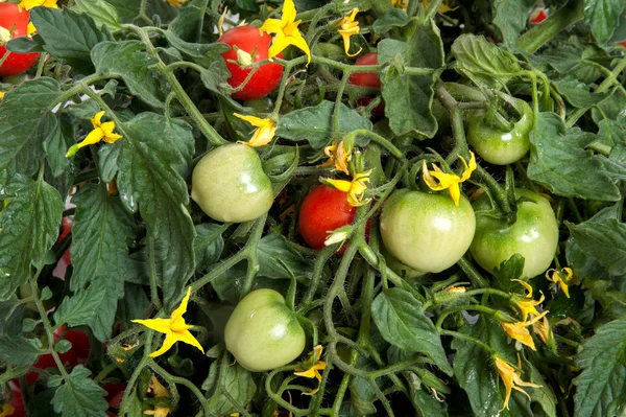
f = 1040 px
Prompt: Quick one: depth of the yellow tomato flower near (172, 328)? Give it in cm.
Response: 44.0

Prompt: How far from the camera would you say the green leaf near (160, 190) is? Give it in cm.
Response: 43.5

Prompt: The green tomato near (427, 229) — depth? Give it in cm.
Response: 43.9

